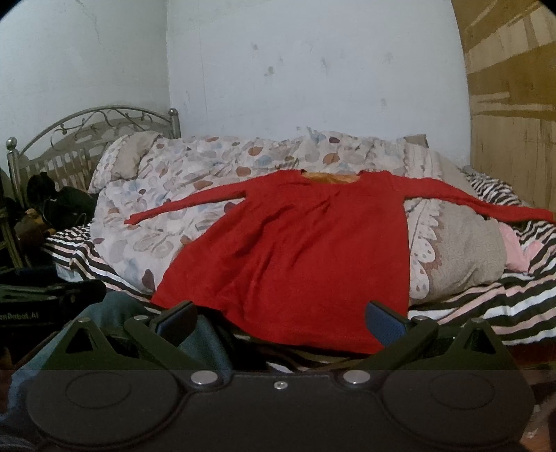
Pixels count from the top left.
The difference in camera distance, the point at x=314, y=130 minus the point at x=420, y=298, is 1.42 metres.
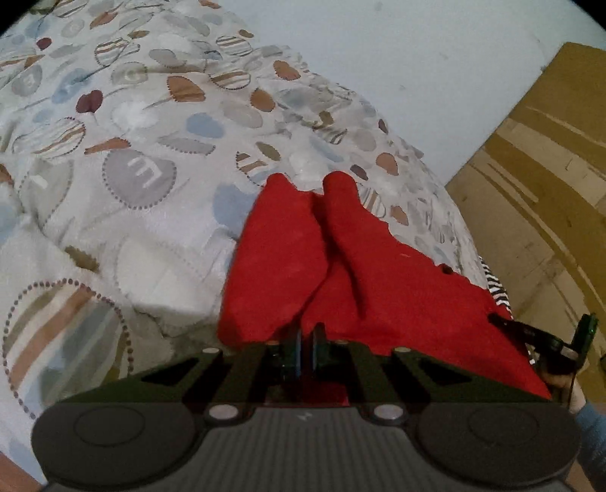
The difference in camera distance, the point at x=475, y=97 minus the point at x=152, y=136, is 0.97 metres.
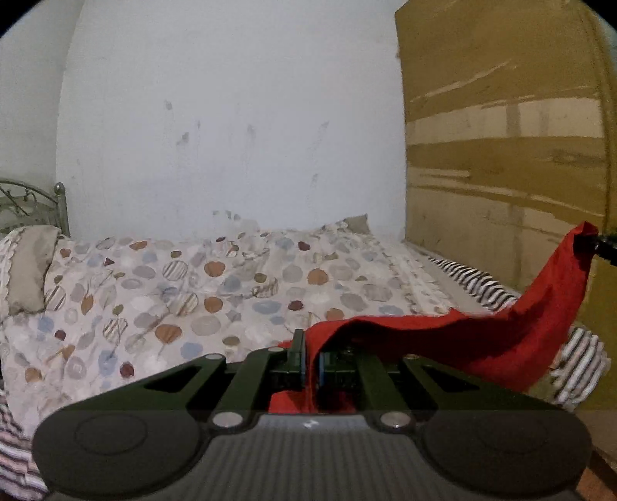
The difference in camera distance, the point at x=294, y=84 minus the point at x=499, y=195, is 0.47 metres.
